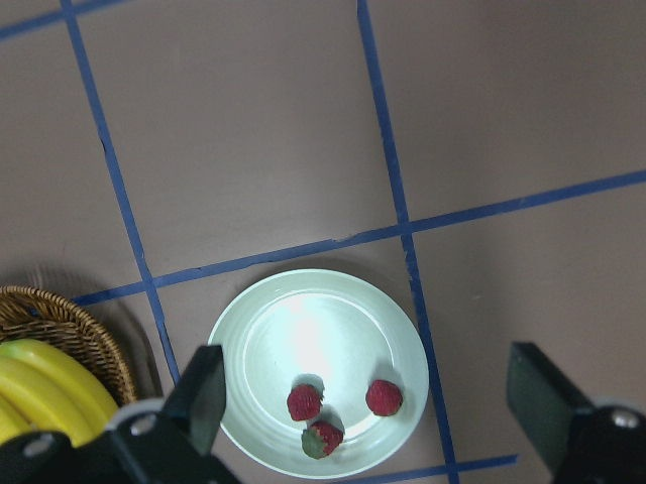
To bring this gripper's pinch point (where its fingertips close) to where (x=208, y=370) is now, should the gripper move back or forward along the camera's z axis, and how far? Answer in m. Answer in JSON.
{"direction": "back", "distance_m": 0.034}

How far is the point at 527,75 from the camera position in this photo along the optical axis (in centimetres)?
37.6

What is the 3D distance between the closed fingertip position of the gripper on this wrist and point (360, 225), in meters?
0.254

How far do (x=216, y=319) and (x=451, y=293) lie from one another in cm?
21.3

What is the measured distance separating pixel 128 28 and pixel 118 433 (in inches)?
15.11

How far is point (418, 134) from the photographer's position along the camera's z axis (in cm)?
39.0

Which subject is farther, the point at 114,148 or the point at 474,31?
the point at 114,148

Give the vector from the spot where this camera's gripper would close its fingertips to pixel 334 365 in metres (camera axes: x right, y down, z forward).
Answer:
(-0.008, 0.075, 0.269)

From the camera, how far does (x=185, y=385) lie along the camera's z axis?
11.7 cm

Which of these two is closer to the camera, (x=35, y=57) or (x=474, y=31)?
(x=474, y=31)

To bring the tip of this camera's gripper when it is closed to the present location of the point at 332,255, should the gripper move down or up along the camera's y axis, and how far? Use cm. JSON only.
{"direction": "up", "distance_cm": 2.5}

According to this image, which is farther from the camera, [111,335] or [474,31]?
[111,335]

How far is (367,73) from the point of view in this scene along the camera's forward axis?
0.384m

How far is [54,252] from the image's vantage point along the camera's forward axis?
1.415 ft

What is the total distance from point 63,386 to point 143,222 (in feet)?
0.514

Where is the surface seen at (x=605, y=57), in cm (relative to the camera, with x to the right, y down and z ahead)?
(21.6, -14.4, 37.0)

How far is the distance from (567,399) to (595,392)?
1.228 feet

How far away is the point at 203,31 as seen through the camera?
15.18 inches

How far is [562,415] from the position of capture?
4.33 inches

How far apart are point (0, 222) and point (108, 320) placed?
131 millimetres

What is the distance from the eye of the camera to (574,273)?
0.403 meters

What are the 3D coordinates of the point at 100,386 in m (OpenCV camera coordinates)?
(-0.210, 0.133, 0.429)

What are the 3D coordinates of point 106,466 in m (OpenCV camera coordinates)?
(-0.045, 0.045, 0.094)

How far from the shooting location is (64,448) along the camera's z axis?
0.093 m

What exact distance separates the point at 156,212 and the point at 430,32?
0.275 meters
